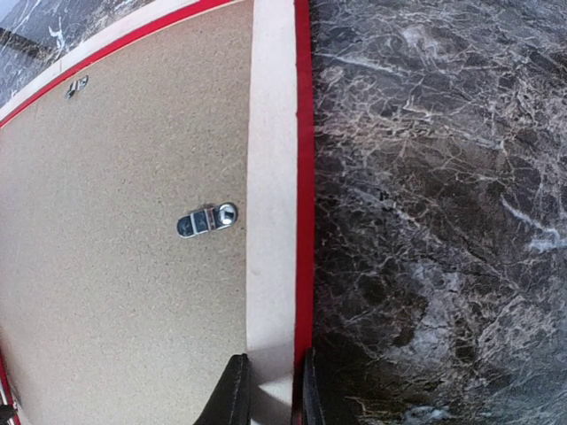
What's the camera depth reading for the surface at <333, 266>, in inches?
roughly 3.9 in

how far is it the surface at <119, 319> to the surface at <477, 394>
Answer in inches.
roughly 6.1 in

2 in: is the surface at <451, 152> farther than that from the camera?
yep

Distance, the surface at <451, 152> to the surface at <509, 236>, in inches?
roughly 1.3 in

What's the distance to the surface at <119, 319> from the camera position, in inches?
roughly 5.0 in

Between the surface at <390, 127> and the surface at <448, 362>, how far is it, in inches?
roughly 3.3 in

How far does the surface at <448, 362> lie from the point of view of this shot, in inches?
roughly 3.3 in

So how far away from us is the surface at <509, 236> in this picture, in inches?
roughly 3.1 in

